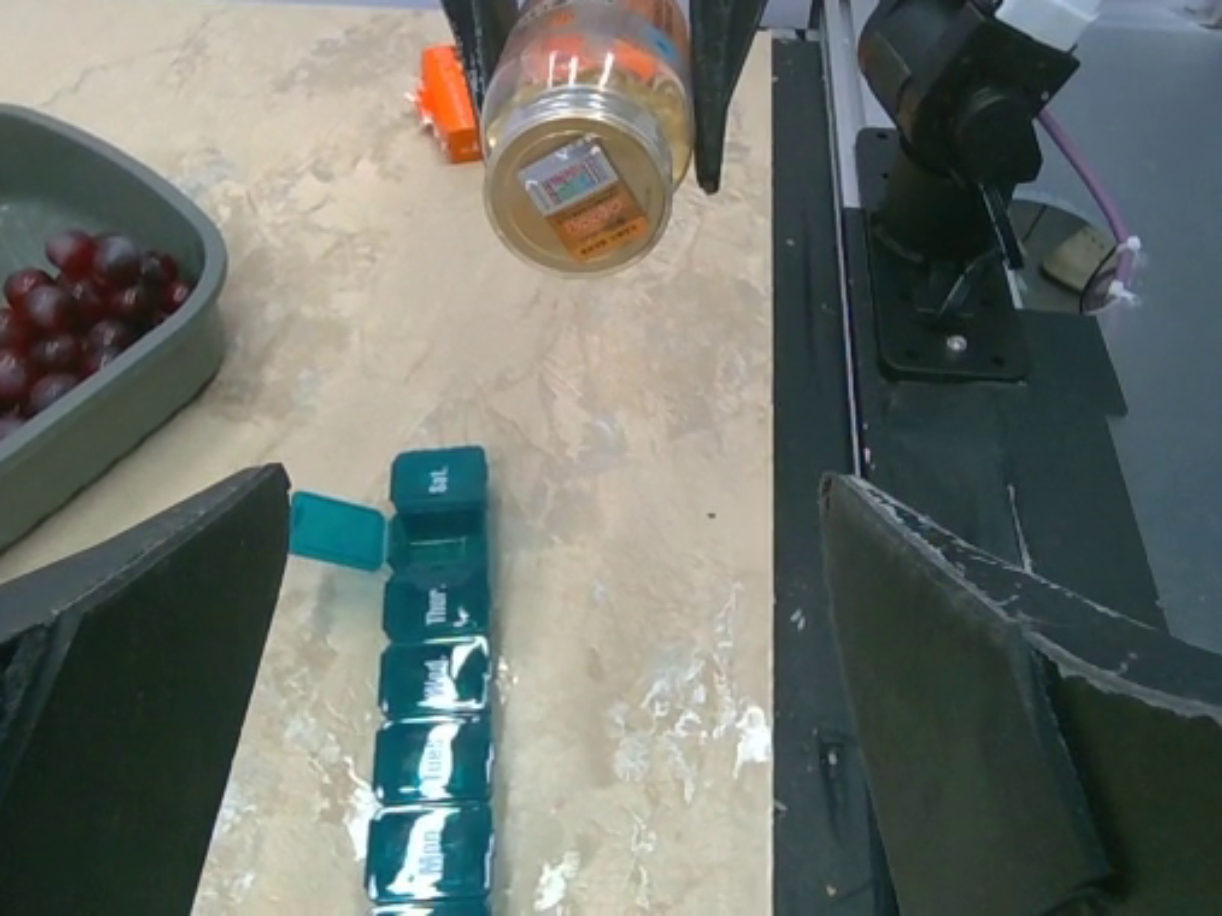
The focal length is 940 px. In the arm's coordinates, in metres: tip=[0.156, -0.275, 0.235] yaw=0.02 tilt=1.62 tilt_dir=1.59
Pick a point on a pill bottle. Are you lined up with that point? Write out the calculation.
Pill bottle: pixel (584, 109)
Going straight down, the gripper lands at: (605, 894)
Error right in the image ~ 0.006 m (measured parallel to the ground, though from here the point appears left of the landing spot)
Error up in the image ~ 0.080 m
Image right, in the arm's axes = (cos(yaw), sin(yaw)) = (cos(0.02), sin(0.02)) = (1.000, 0.020)
Image up, in the arm's axes = (-sin(yaw), cos(yaw)) = (-0.020, 1.000)
Move = error right * image right + error up * image up = 0.006 * (1.000, 0.020) + 0.080 * (-0.020, 1.000) = (0.004, 0.080) m
Target = tip + move = (0.156, -0.275) + (0.004, 0.080) = (0.160, -0.195) m
Distance to move = sqrt(0.004**2 + 0.080**2) = 0.080 m
Lined up (within 0.02 m)? 0.080 >= 0.02, so no
